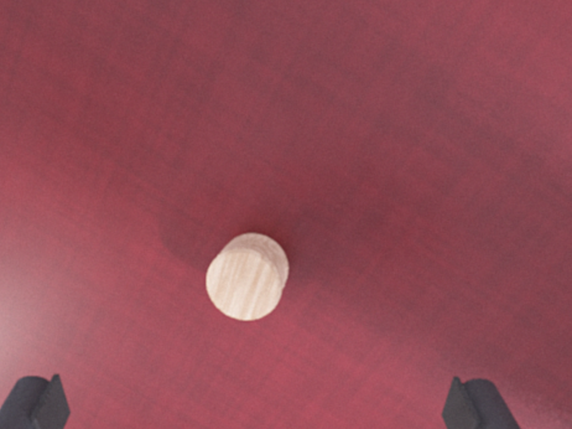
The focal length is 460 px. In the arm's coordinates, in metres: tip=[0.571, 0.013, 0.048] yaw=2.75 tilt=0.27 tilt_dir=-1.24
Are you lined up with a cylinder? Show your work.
Cylinder: at (248, 277)
Going straight down, the gripper lands at: (288, 294)
Error right in the image ≈ -0.013 m
Error up in the image ≈ 0.016 m
Image right, in the arm's axes = (cos(yaw), sin(yaw)) = (cos(2.75), sin(2.75)) = (-0.924, 0.382)
Image up, in the arm's axes = (-sin(yaw), cos(yaw)) = (-0.382, -0.924)
Move = error right · image right + error up · image up = -0.013 · (-0.924, 0.382) + 0.016 · (-0.382, -0.924) = (0.006, -0.020) m
Goal = tip + move = (0.571, 0.013) + (0.006, -0.020) = (0.577, -0.007) m
Distance to move = √(0.006² + (-0.020)²) = 0.021 m
Lined up (within 0.02 m)? 0.021 ≥ 0.02, so no
